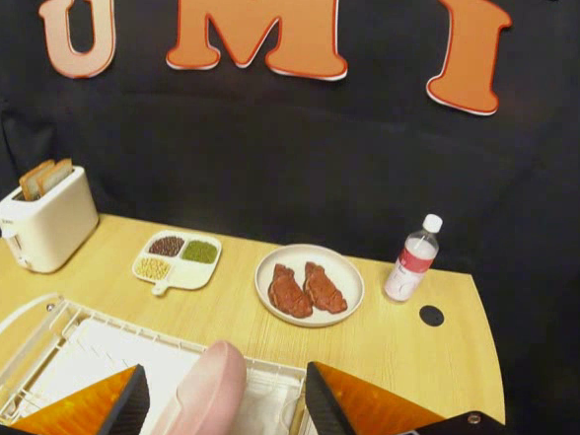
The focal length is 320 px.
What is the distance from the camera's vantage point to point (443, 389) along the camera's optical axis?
382mm

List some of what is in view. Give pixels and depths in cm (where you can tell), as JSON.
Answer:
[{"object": "white wire dish rack", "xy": [47, 343]}, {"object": "small water bottle", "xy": [412, 258]}, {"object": "white toaster", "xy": [45, 220], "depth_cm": 45.0}, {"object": "pink plate", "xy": [195, 417]}]

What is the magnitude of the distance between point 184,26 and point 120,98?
0.244m

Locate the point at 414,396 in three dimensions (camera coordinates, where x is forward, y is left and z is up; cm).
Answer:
(37.4, -19.7, -28.3)

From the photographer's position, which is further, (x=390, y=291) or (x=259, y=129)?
(x=259, y=129)

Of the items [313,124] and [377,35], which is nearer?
[377,35]

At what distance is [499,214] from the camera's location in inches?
23.80

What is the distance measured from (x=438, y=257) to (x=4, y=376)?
2.780 ft

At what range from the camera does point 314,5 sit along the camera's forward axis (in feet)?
1.478

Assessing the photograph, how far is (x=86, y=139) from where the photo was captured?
2.263ft

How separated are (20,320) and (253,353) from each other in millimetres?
410

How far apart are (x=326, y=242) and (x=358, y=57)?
0.447 metres

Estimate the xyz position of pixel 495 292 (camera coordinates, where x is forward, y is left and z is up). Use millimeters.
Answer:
(670, -529, -195)

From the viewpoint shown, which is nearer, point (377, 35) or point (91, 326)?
point (91, 326)

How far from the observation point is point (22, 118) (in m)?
0.667

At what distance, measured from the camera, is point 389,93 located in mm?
529

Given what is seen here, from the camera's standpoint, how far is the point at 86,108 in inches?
24.94

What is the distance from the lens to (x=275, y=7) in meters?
0.462
